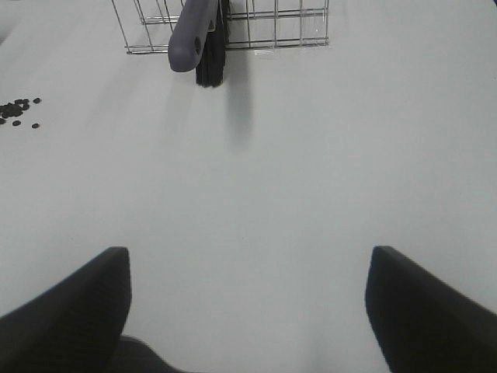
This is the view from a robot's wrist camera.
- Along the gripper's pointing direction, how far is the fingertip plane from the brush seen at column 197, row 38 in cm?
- 28.3 centimeters from the fingertips.
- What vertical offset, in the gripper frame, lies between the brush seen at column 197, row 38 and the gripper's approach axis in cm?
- Approximately 6.0 centimeters up.
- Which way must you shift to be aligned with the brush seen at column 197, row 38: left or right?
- The brush seen at column 197, row 38? left.
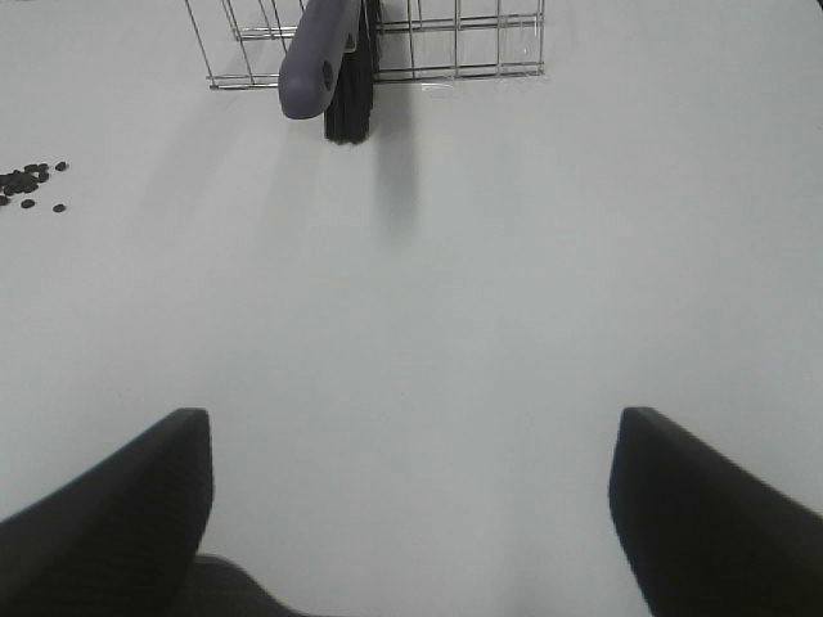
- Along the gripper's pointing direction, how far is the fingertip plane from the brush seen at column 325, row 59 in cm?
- 28.3 centimeters from the fingertips.
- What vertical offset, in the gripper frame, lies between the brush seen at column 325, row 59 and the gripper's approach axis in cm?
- Approximately 6.2 centimeters up.
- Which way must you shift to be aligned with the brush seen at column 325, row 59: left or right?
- The brush seen at column 325, row 59? left.
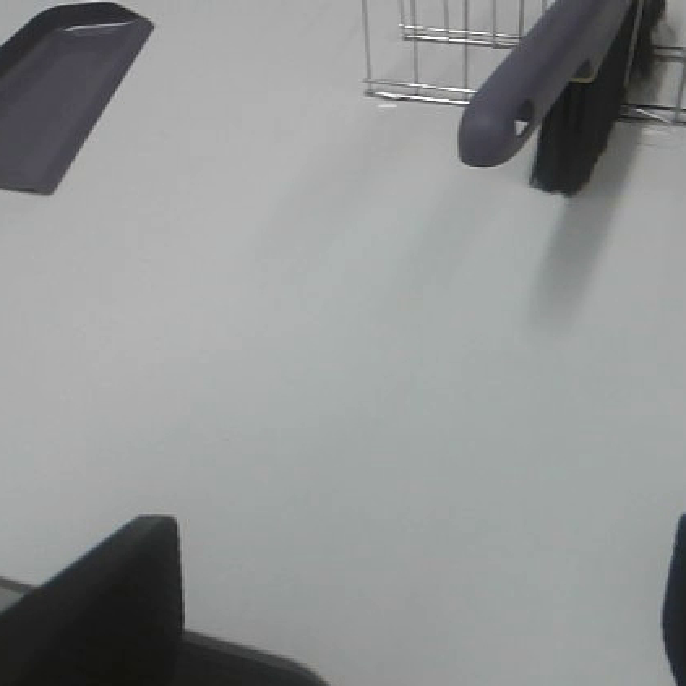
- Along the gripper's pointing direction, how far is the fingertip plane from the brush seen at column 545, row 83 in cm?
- 28.5 centimeters from the fingertips.
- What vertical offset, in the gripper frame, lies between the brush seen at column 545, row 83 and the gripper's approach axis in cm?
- Approximately 5.8 centimeters up.
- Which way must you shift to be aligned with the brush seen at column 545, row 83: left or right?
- The brush seen at column 545, row 83? right.
